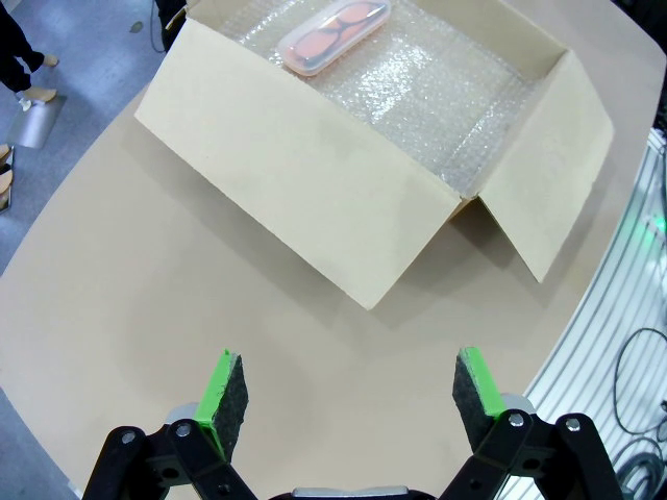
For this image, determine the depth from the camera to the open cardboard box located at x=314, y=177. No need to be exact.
about 32 centimeters
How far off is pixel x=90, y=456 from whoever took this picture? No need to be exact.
about 34 centimeters
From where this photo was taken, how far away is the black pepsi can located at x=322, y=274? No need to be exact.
I can't spot any black pepsi can.
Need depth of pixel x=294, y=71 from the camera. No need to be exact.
about 40 centimeters
